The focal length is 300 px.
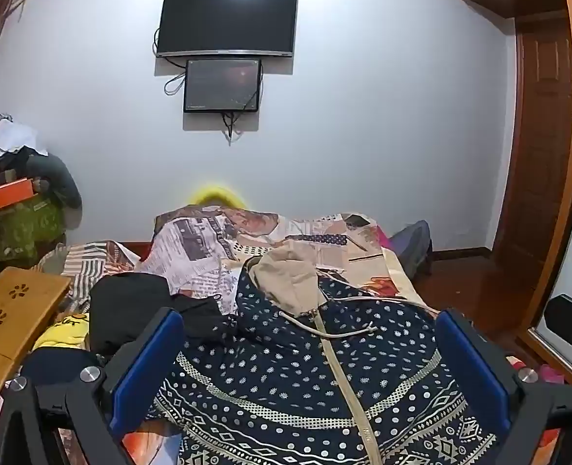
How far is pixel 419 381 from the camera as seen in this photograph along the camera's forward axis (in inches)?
12.58

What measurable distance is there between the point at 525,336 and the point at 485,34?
201.5 cm

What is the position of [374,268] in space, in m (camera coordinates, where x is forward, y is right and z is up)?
(0.876, 0.268, -0.110)

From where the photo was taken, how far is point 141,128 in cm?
141.1

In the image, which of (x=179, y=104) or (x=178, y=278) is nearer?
(x=178, y=278)

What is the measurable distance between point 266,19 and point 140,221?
1302mm

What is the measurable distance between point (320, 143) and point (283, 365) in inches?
54.15

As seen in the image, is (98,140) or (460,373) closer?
(460,373)

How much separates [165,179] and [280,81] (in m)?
0.813

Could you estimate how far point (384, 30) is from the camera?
1.394m

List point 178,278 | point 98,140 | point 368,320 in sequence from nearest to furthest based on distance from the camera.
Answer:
point 368,320
point 178,278
point 98,140

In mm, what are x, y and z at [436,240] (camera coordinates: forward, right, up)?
(1966, 1081, -60)

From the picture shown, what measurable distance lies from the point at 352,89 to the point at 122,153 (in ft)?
4.354

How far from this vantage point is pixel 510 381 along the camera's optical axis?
0.062m

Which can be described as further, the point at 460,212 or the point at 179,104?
the point at 460,212

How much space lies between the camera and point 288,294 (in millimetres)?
567

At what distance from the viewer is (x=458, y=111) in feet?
5.386

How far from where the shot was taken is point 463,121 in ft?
5.480

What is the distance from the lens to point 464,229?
1979 millimetres

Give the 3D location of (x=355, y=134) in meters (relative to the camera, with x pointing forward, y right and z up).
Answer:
(1.611, 0.392, 0.559)

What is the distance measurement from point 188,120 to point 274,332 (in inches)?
52.07

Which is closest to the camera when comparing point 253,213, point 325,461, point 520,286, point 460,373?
point 460,373

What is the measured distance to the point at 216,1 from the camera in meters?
1.171
